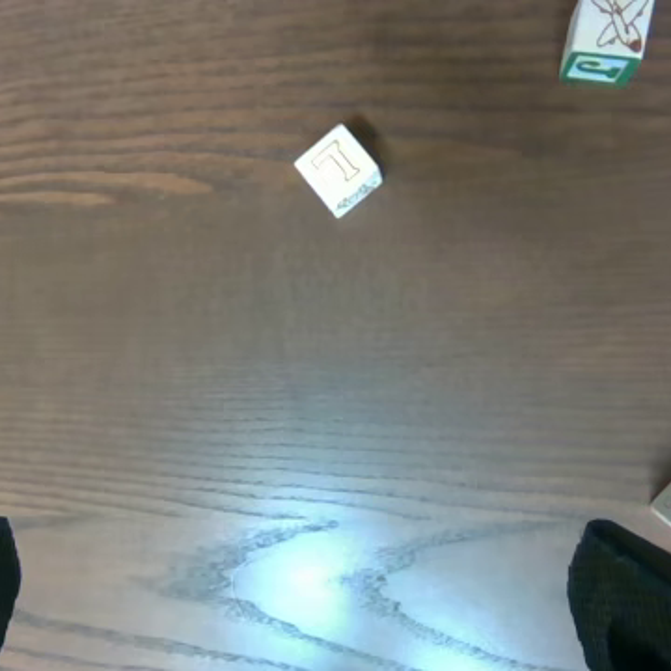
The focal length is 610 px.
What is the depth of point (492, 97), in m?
0.302
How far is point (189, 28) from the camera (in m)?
0.337
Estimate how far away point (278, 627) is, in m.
0.324
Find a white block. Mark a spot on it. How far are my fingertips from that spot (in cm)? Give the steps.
Where the fingertips would meet: at (282, 550), depth ≈ 9.5 cm
White block: at (608, 28), depth ≈ 26.3 cm
Forward = object depth − fingertip depth = 26.3 − 9.5 = 16.8 cm
Right of the fingertips ≈ 14.1 cm
Down from the fingertips ≈ -16.8 cm
Straight-line distance = √(forward² + right² + down²) = √(16.8² + 14.1² + (-16.8)²) = 27.6 cm
